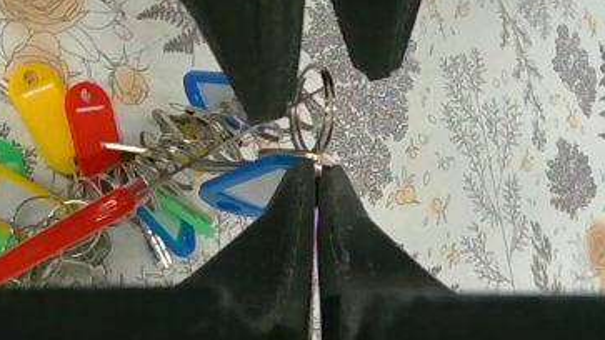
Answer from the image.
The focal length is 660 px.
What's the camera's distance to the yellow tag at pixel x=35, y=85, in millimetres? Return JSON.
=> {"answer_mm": 269}
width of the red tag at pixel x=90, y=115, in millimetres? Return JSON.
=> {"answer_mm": 19}
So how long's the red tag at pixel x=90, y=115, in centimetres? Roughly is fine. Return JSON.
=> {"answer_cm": 4}
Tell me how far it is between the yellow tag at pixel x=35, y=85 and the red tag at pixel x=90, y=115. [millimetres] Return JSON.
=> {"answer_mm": 25}
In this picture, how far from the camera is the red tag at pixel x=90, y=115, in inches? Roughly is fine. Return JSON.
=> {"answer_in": 11}
